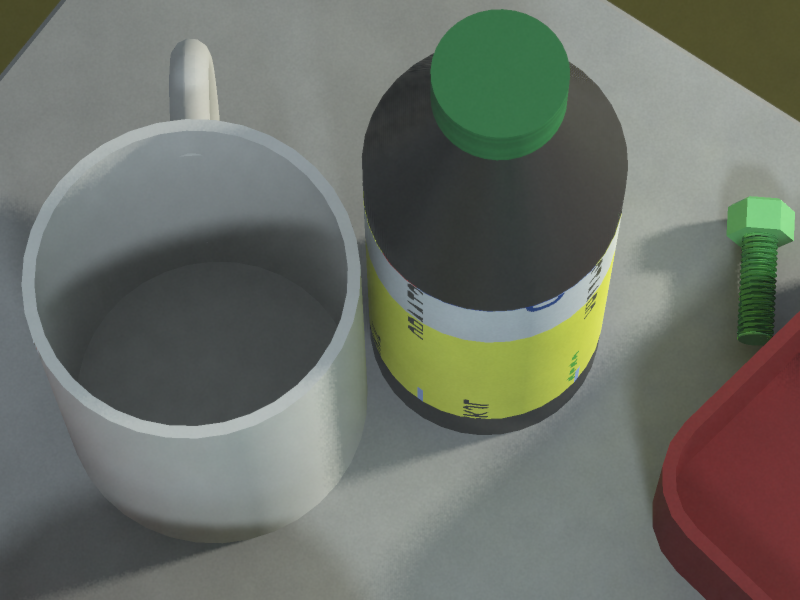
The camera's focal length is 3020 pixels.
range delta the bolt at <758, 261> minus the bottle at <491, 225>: 5.0in
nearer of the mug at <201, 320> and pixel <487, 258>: Pixel <487, 258>
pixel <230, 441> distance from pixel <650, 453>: 5.5in
